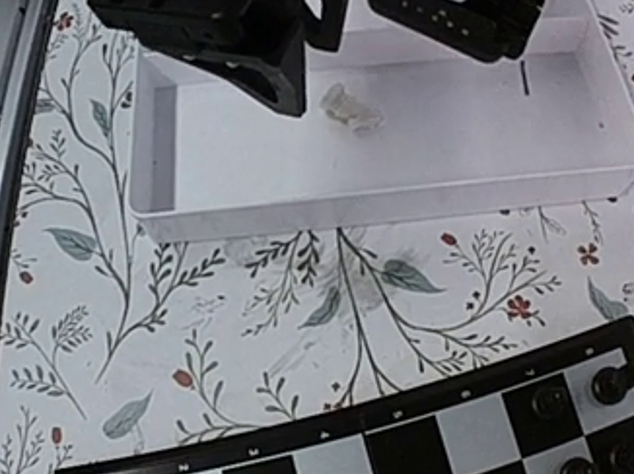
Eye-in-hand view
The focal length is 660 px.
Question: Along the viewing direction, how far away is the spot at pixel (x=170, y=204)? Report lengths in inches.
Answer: Somewhere near 13.5 in.

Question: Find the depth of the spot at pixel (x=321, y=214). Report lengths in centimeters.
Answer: That's 32.0 cm.

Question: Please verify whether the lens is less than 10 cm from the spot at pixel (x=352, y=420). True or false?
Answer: false

